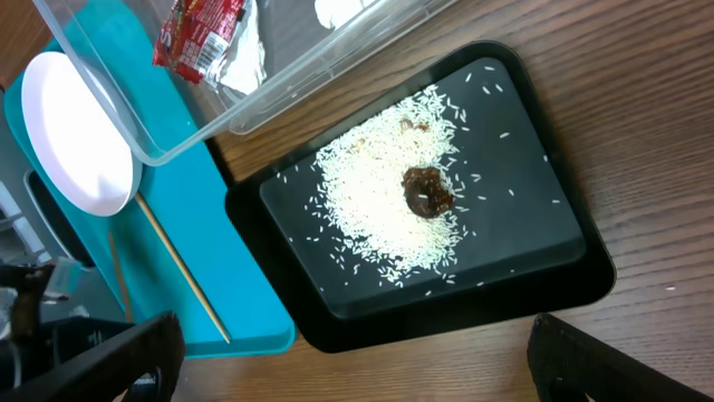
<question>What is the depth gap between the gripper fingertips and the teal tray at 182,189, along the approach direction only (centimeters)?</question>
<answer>30.3</answer>
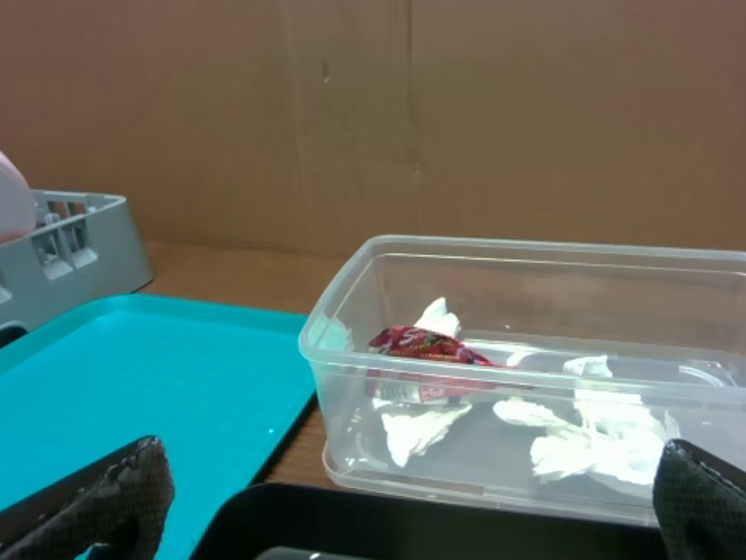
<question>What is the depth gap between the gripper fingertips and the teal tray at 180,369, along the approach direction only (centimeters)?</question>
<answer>30.0</answer>
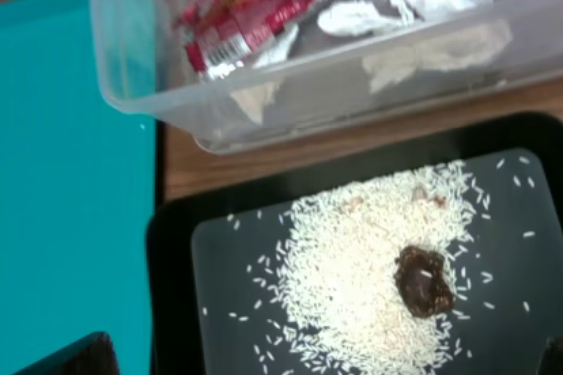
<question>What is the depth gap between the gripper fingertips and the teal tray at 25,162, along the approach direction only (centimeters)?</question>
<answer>28.7</answer>
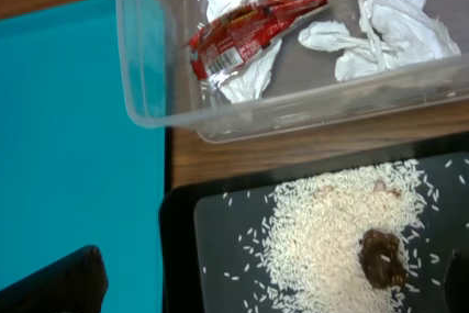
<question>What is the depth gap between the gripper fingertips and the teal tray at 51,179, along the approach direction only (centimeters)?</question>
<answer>25.9</answer>
